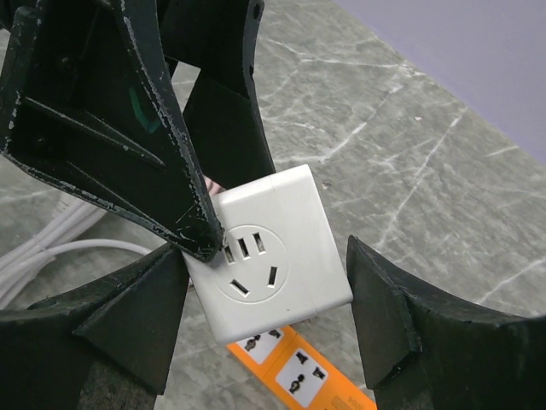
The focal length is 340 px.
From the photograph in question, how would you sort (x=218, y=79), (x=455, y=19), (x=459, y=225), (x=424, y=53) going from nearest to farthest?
(x=218, y=79) → (x=459, y=225) → (x=455, y=19) → (x=424, y=53)

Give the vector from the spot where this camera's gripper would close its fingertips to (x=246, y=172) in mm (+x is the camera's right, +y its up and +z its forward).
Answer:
(-13, 36, 38)

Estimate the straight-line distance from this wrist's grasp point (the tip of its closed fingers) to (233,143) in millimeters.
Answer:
67

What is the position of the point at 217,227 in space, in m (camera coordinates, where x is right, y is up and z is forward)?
(-0.021, -0.009, 0.118)

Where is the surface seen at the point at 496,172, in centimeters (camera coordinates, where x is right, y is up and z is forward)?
(30.3, 4.3, 46.1)

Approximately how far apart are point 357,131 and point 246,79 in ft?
1.012

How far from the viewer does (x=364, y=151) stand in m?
0.445

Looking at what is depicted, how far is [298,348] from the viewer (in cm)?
28.9

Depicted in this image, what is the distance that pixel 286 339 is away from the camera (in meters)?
0.291

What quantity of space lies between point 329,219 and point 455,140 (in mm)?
240

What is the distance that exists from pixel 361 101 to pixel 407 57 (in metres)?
0.147

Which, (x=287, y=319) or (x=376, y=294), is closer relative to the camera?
(x=376, y=294)

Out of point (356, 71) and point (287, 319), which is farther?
point (356, 71)

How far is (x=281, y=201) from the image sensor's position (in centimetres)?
12.7

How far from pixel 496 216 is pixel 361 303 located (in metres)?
0.395

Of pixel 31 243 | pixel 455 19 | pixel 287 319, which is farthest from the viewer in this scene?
pixel 455 19

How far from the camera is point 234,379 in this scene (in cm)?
29.8

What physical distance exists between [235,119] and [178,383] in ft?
0.782

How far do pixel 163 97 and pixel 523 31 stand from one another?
50.6cm

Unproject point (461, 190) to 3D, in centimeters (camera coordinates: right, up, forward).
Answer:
(23.9, 1.6, 43.7)

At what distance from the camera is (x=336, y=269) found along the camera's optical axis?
0.422ft

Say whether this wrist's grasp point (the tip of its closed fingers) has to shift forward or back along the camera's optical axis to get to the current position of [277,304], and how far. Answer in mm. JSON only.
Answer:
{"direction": "back", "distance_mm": 20}

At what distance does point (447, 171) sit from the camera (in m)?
0.449

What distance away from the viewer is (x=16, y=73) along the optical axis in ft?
0.331

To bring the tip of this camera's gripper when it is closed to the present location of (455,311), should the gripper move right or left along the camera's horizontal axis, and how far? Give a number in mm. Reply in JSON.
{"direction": "right", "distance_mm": 42}

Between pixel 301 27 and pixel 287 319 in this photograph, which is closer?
pixel 287 319

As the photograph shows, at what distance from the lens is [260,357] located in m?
0.282
